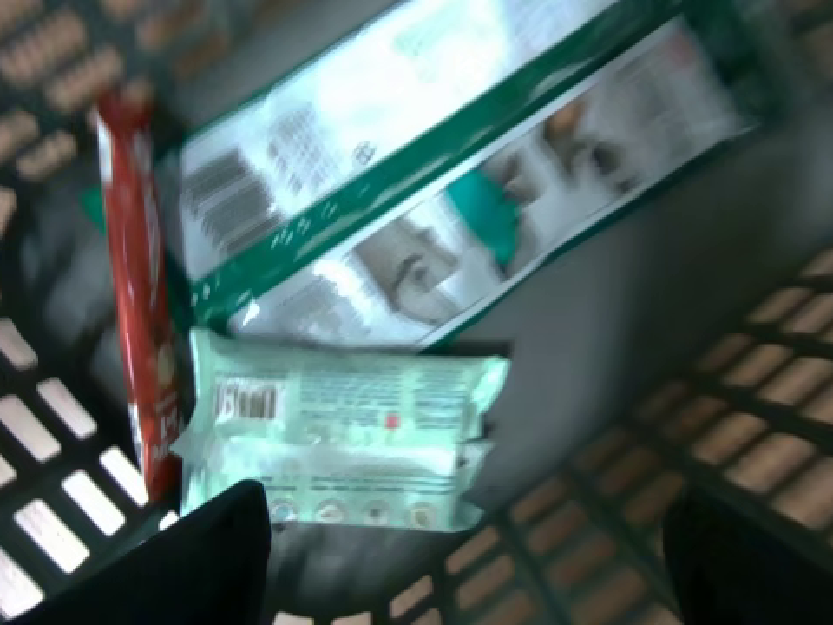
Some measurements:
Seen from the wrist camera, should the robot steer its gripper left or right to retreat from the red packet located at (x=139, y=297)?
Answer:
Right.
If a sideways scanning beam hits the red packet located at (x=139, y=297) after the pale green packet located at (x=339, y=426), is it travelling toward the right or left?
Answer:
Left.
